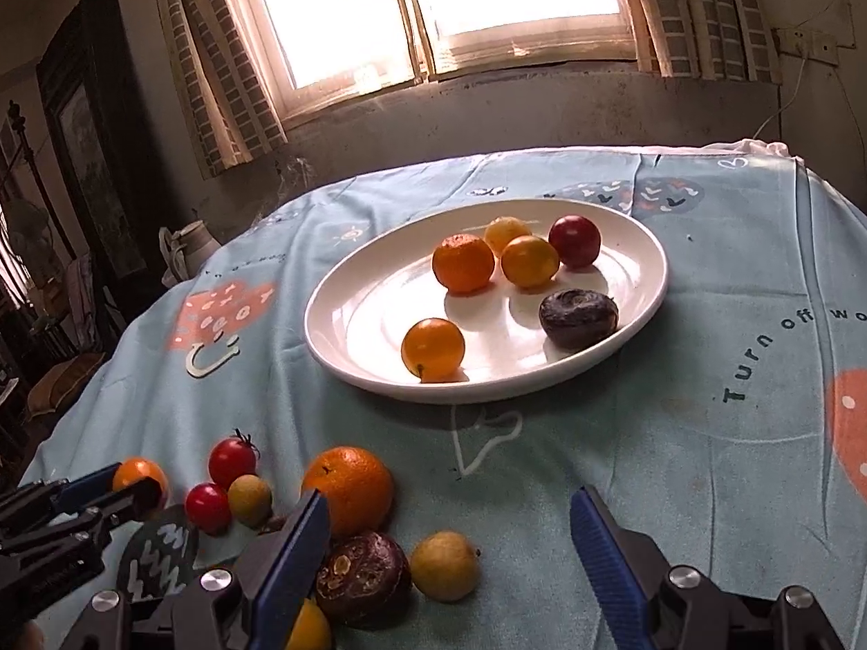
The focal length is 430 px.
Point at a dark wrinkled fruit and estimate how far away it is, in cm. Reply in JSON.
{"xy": [576, 319], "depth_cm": 22.2}
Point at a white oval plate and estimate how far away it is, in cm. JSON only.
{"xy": [361, 312], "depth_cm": 32.1}
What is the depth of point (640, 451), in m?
0.180
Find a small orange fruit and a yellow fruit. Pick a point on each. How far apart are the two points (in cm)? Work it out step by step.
Small orange fruit: pixel (464, 263), depth ≈ 29.5 cm
Yellow fruit: pixel (445, 559), depth ≈ 15.0 cm
Offset in the image plane ≈ 15.3 cm
Depth offset = 29.5 − 15.0 = 14.5 cm
Distance = √(offset in the image plane² + depth offset²) = √(15.3² + 14.5²) = 21.1 cm
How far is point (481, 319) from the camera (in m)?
0.284
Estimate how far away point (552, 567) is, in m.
0.153
